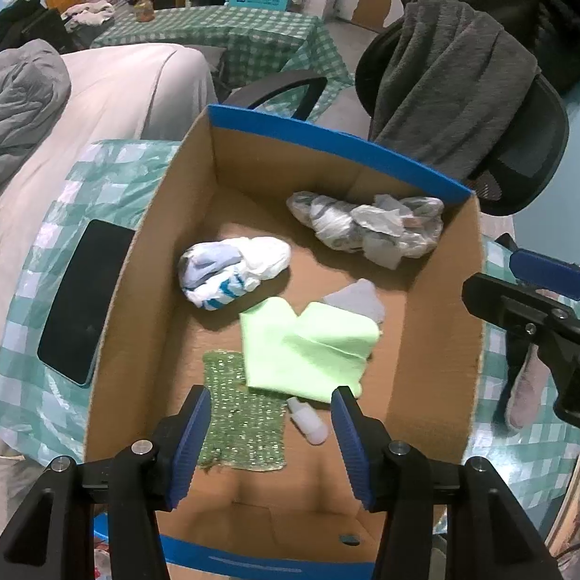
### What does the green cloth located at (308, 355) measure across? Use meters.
I'd say 0.105 m.

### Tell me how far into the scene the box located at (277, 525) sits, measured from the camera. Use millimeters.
It's roughly 193 mm from the lens.

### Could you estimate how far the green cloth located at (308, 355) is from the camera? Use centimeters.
The camera is 23.3 cm from the green cloth located at (308, 355).

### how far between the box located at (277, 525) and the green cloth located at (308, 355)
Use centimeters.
About 14.8 cm, straight-line.

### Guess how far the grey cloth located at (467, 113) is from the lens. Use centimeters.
34.7 cm from the camera.

